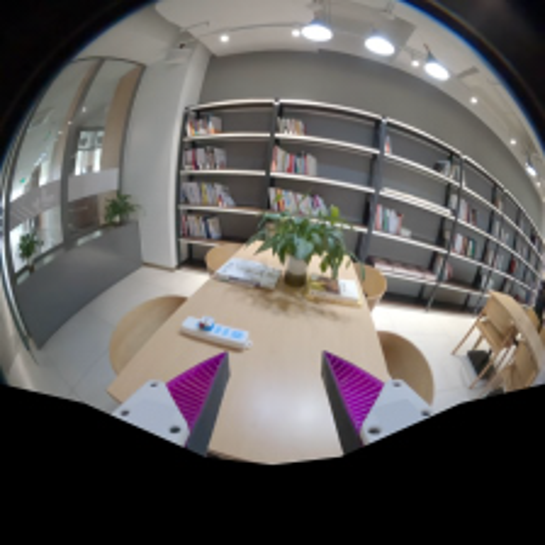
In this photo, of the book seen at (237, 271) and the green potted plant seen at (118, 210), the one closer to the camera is the book.
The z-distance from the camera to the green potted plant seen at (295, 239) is 70.0 cm.
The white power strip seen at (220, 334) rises 3.6 cm from the tabletop.
